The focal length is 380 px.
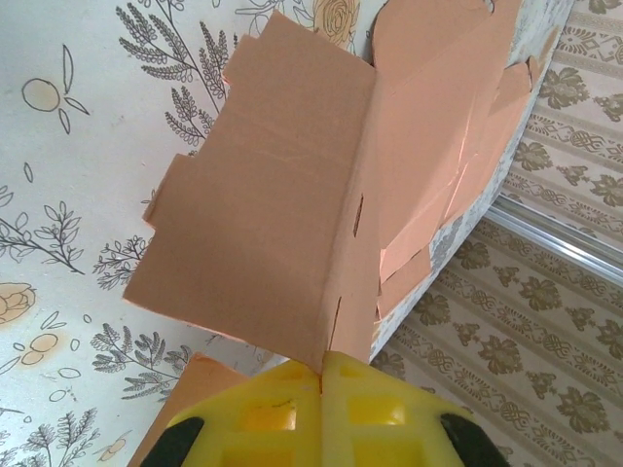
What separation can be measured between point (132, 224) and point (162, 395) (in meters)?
0.119

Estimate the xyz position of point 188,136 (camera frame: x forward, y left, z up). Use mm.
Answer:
(135, 45, 35)

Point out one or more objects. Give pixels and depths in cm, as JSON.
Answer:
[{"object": "paper box", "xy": [282, 204], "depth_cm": 9.7}]

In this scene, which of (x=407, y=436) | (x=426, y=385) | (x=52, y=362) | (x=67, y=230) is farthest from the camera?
(x=426, y=385)

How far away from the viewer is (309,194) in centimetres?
10.0

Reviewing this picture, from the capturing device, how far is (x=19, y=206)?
0.345 feet

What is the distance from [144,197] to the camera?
0.135 meters

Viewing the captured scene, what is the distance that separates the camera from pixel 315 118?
11.1cm

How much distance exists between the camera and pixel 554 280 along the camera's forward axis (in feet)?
2.282

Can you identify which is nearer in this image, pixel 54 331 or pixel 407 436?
pixel 407 436

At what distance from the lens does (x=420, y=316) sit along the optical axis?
705 millimetres

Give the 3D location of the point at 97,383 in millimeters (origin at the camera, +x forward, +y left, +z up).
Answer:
(165, 95, -66)

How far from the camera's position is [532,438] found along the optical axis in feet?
1.880

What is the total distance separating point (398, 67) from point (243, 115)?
0.118 metres

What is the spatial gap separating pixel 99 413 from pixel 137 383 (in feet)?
0.064

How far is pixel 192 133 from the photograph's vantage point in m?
0.136

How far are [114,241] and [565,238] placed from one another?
2.567 feet

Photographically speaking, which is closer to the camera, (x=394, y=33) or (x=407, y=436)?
(x=407, y=436)
